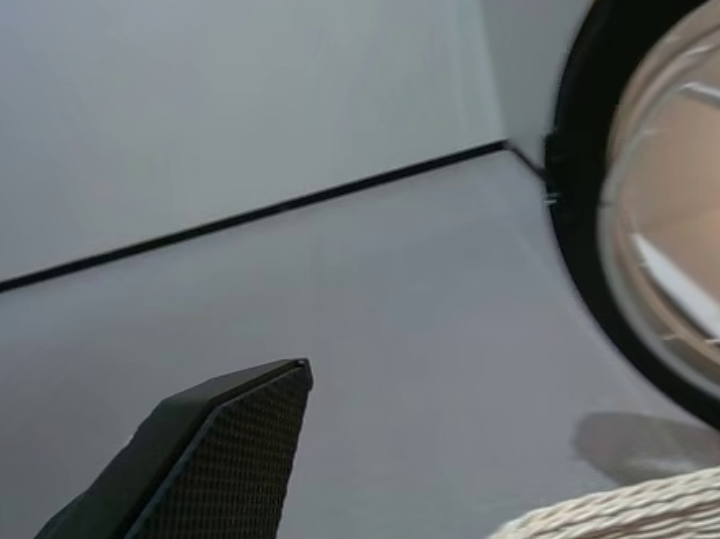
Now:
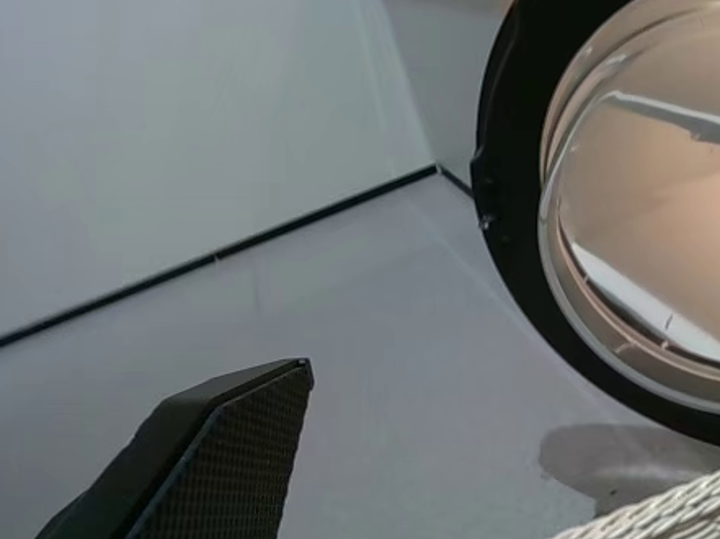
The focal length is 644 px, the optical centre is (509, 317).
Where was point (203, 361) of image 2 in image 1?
[261, 305]
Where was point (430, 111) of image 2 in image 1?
[507, 87]
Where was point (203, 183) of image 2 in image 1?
[280, 135]
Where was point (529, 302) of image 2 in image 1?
[583, 282]
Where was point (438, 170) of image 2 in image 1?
[505, 146]
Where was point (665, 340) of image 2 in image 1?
[713, 337]
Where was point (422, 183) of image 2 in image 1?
[489, 157]
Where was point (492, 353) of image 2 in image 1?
[539, 332]
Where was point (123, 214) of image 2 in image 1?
[203, 156]
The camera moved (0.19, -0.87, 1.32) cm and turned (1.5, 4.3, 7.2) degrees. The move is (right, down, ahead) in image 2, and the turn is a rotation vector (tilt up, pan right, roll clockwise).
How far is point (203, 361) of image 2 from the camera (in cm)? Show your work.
Match in image 1: (261, 305)
Lens distortion: small
Corrected for the turn = (261, 305) rotated by (-1.5, -4.3, -7.2) degrees = (205, 357)
Disparity in y = 357 - 361 = -4 px, too small to triangulate
Depth ≈ 131.7 cm
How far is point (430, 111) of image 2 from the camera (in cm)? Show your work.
Match in image 1: (507, 87)
Lens distortion: small
Corrected for the turn = (507, 87) rotated by (-1.5, -4.3, -7.2) degrees = (431, 110)
Disparity in x = 431 - 430 = 1 px, too small to triangulate
Depth ≈ 163.2 cm
